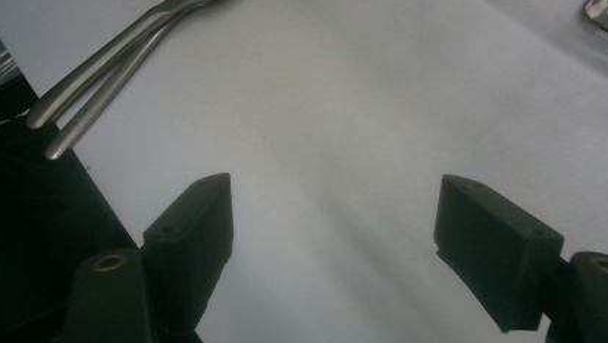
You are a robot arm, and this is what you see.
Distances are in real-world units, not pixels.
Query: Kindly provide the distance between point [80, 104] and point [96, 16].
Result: Around 0.068 m
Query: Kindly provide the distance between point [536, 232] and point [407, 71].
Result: Around 0.134 m
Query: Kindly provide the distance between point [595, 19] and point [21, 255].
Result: Around 0.374 m
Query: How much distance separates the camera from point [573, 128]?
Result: Around 0.162 m
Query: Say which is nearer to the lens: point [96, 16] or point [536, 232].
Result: Point [536, 232]
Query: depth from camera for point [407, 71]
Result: Around 0.181 m
